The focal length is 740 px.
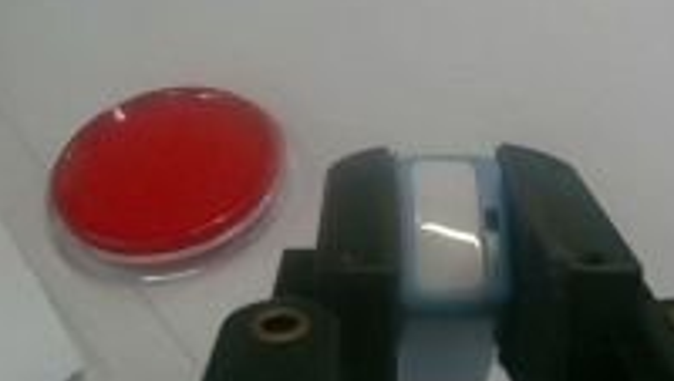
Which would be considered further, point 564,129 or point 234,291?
point 564,129

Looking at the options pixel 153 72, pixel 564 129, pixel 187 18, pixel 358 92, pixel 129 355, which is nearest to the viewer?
pixel 129 355

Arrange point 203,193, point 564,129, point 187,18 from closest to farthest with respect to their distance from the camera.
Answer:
point 203,193
point 564,129
point 187,18

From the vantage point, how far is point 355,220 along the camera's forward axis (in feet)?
0.277

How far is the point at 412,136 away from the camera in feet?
0.880

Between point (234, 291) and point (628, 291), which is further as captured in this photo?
point (234, 291)

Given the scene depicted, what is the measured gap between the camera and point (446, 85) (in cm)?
28.6

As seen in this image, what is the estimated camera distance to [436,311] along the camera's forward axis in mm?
88

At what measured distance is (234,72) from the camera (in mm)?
303

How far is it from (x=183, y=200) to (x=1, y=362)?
0.229 ft

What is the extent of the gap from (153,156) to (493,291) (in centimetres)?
18.8

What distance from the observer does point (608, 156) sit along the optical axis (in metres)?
0.253

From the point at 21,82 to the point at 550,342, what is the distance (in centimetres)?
28.9

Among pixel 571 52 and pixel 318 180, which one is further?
pixel 571 52

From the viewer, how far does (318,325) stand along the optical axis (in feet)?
0.231

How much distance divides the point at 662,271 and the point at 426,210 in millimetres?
155

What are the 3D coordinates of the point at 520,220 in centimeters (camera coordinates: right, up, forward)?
(2.2, -0.3, 8.5)

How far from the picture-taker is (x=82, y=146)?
0.259 meters

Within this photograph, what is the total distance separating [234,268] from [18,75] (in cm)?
14.8

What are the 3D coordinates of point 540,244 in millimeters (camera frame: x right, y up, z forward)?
(22, -6, 78)

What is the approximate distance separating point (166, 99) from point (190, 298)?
8.2 cm

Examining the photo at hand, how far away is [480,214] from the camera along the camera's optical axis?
0.092 metres

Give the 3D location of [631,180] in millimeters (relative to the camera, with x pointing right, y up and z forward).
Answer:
(101, 4, 244)
